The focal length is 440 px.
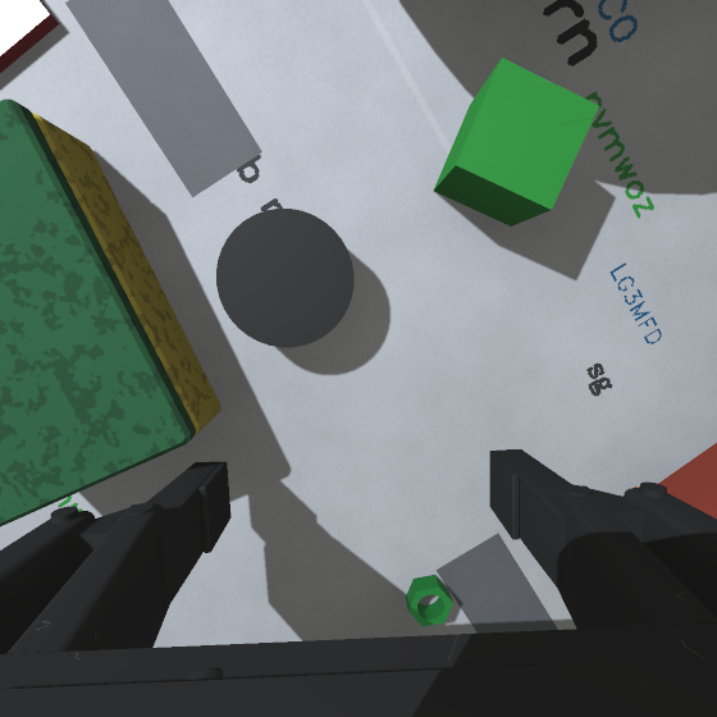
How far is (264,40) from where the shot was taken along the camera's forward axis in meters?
0.125

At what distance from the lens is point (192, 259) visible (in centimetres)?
13.2

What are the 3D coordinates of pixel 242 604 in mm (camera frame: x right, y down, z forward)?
(-39, 82, 148)

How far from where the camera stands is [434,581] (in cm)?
14.5

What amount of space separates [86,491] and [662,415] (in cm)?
18.7

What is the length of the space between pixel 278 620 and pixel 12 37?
0.616ft

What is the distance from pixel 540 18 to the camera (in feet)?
0.415

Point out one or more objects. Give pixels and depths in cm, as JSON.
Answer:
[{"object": "cube", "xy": [515, 145], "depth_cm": 10.6}, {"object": "cap", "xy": [284, 278], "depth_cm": 11.8}, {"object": "nut", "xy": [430, 610], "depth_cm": 14.8}, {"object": "sponge", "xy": [80, 328], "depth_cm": 10.3}]

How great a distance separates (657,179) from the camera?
13.4 centimetres

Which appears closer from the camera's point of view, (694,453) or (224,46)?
(224,46)

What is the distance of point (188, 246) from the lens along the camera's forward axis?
131mm

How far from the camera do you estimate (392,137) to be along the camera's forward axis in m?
0.129

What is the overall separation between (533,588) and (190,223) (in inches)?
6.38

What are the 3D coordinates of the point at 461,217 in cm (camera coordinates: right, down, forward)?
(3.1, -4.3, 13.3)

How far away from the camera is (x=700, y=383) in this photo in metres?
0.144
